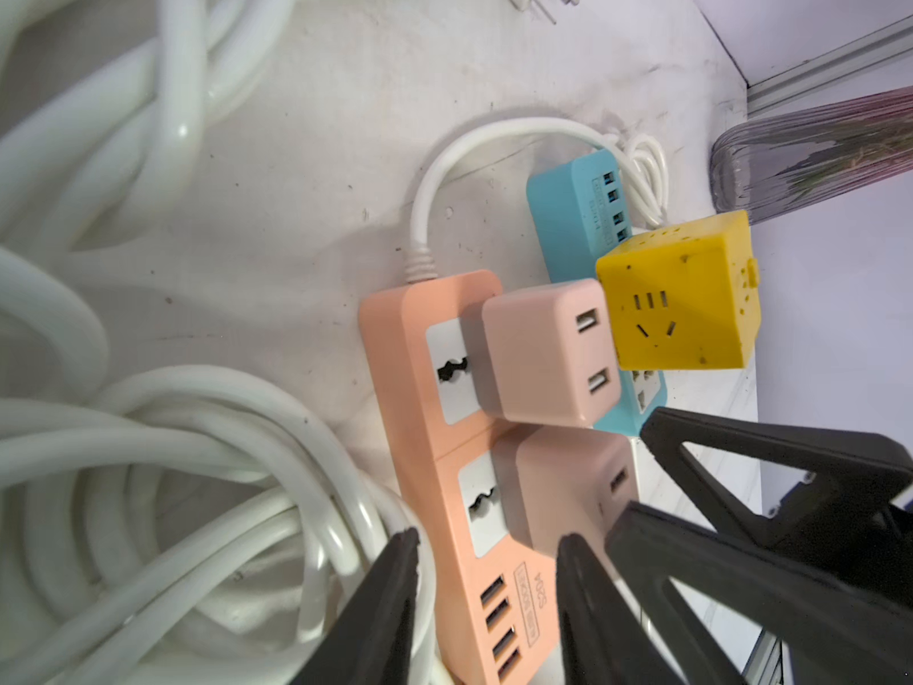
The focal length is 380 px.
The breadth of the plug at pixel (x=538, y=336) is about 5.0 cm.
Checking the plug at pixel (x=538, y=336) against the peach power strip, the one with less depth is the plug.
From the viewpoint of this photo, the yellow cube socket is 17.6 cm away.
